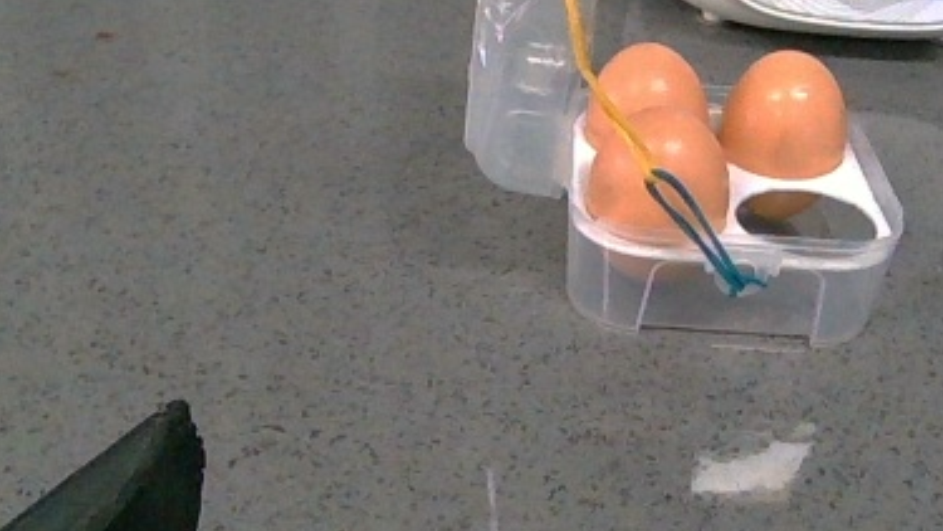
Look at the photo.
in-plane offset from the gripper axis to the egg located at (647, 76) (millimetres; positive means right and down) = 33, 50
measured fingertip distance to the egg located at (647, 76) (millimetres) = 234
